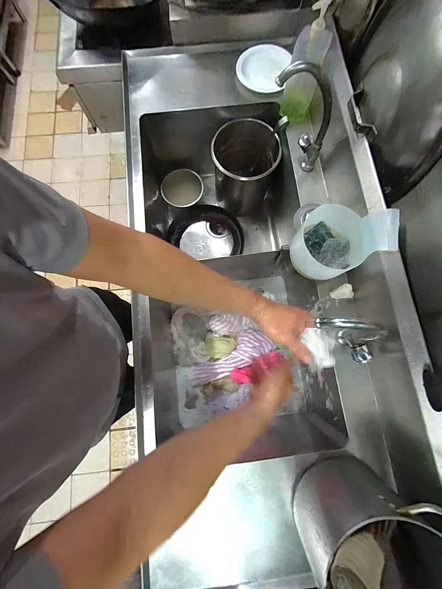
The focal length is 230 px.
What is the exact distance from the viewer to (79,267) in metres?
0.301

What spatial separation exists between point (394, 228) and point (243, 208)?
0.641m

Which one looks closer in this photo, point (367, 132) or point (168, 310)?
point (367, 132)

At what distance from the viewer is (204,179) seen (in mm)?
1053

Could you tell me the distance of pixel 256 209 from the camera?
0.983m

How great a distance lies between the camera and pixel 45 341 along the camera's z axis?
0.871 feet

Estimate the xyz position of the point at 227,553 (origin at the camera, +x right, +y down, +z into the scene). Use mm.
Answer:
(15, 589, 516)

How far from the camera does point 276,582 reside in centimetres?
49.0

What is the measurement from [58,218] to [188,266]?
185mm

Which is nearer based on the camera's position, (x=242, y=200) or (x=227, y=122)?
(x=227, y=122)

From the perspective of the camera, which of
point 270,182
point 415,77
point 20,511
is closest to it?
point 20,511

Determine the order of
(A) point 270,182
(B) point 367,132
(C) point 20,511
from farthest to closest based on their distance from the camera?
(A) point 270,182 → (B) point 367,132 → (C) point 20,511

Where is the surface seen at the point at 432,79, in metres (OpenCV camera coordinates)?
(0.364, -0.370, 0.390)

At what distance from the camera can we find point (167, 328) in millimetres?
867

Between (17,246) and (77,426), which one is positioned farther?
(77,426)

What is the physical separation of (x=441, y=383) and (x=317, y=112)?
0.758m

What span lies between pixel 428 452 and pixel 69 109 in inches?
112.08

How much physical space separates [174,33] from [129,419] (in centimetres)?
178.9

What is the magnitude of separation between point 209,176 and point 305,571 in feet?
4.248

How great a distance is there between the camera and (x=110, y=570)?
243 mm

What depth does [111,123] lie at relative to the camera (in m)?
1.026

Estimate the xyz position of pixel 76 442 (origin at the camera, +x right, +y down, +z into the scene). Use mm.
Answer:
(-191, 196, 300)

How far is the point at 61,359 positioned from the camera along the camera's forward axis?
298 millimetres
